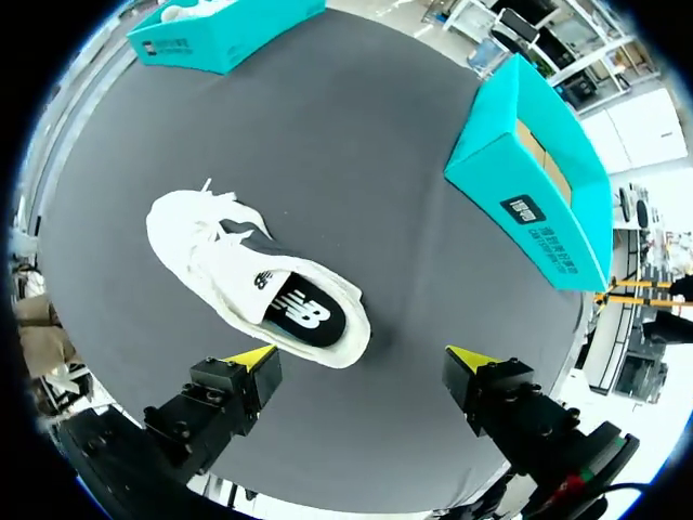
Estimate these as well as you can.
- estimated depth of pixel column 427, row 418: 30.0 cm
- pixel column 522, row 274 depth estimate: 33.8 cm
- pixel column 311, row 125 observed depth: 25.7 cm
